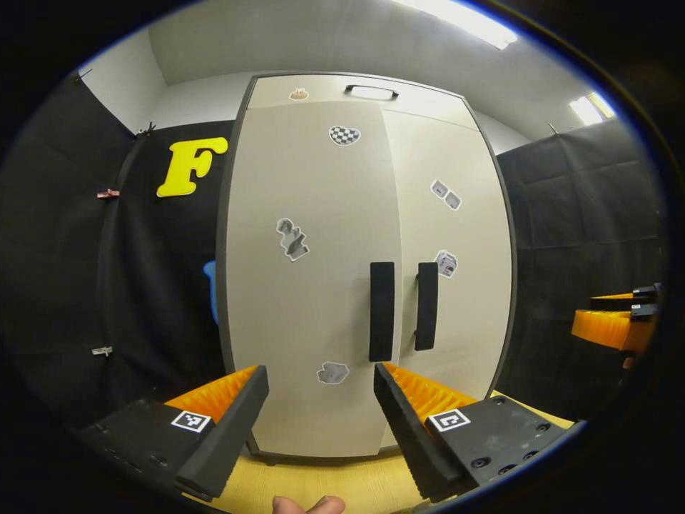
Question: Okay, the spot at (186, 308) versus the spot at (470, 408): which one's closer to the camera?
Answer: The closer one is the spot at (470, 408).

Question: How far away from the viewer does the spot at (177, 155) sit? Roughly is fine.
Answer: That's 67 cm.

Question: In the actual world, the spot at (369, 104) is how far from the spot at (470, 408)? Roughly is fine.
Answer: The distance is about 48 cm.

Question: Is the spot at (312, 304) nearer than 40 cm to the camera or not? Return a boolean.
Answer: True

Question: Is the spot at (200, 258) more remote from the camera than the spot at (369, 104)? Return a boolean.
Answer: True

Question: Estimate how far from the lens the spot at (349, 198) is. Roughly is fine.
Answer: About 31 cm from the camera.

